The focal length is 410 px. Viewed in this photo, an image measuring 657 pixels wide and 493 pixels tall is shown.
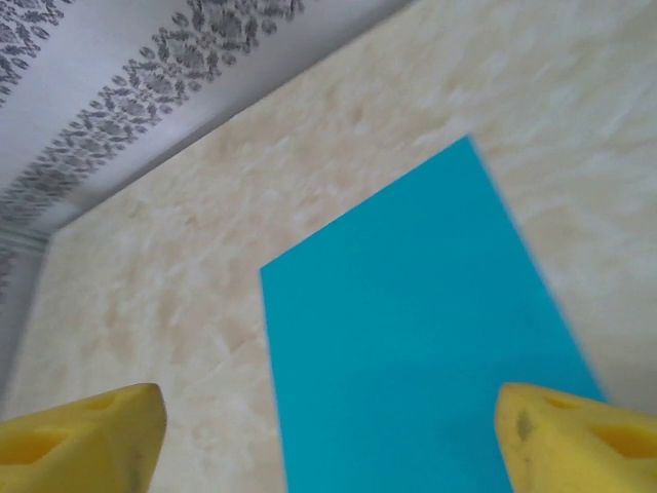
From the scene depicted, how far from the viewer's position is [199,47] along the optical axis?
397mm

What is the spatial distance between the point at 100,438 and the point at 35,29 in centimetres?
46.2

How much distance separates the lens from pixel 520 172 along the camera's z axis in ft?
0.74

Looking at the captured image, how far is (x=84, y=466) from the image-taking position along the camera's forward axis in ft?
0.21

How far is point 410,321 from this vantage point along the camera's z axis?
0.796ft

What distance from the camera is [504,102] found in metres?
0.24

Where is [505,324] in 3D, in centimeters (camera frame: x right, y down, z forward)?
(9.1, 3.8, 20.8)

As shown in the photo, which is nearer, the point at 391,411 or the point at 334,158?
the point at 391,411

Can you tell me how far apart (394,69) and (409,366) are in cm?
22.4

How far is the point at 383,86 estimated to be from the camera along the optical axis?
1.037ft

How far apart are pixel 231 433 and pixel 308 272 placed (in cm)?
13.9

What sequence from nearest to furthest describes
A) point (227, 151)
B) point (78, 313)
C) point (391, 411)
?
point (391, 411) < point (227, 151) < point (78, 313)

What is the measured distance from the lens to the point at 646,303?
0.17 meters

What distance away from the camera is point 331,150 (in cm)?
33.3

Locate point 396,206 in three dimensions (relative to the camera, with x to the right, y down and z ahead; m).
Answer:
(0.046, -0.030, 0.274)

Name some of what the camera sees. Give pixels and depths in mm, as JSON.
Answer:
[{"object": "sheet", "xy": [411, 339], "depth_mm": 239}]

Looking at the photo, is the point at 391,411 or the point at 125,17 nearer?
the point at 391,411

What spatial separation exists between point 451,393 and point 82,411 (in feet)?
0.60
